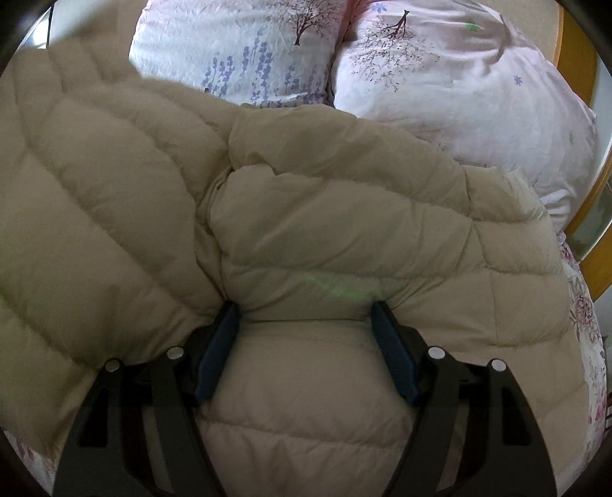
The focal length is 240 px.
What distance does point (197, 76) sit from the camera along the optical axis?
9.63 inches

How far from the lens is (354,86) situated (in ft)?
0.787

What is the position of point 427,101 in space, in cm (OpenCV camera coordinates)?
(14.7, -17.9, 21.3)

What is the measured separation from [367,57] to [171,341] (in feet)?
1.117

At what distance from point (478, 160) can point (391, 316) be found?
276 mm

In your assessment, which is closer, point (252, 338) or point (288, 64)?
point (252, 338)

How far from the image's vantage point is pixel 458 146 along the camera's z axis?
23.1cm

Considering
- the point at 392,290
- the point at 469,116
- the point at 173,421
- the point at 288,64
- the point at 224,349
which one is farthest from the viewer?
the point at 288,64

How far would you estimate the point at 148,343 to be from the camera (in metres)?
0.069

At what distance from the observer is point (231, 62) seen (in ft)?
0.758

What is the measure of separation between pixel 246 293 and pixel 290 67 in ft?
0.948

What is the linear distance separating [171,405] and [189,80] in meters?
0.380

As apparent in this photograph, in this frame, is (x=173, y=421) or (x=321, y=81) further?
(x=321, y=81)

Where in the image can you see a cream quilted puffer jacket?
[306,229]

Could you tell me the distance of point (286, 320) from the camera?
0.359ft

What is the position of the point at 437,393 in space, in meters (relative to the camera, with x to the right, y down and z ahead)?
(0.039, 0.042, 0.051)

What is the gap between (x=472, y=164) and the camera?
236 mm

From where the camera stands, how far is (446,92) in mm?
199
